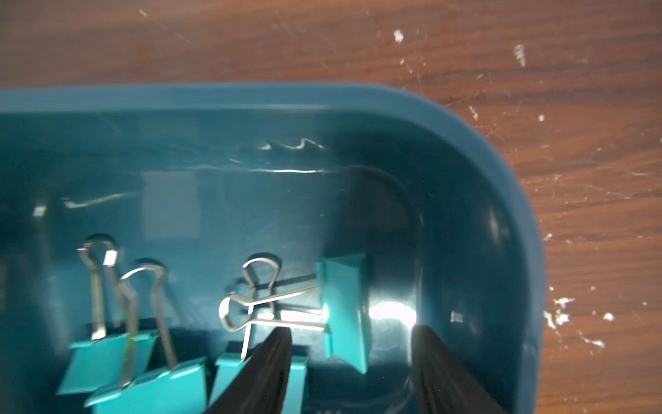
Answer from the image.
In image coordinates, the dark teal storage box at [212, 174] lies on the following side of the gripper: left.
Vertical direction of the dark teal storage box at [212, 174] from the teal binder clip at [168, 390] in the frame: up
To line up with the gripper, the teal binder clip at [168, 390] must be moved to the right in this image.
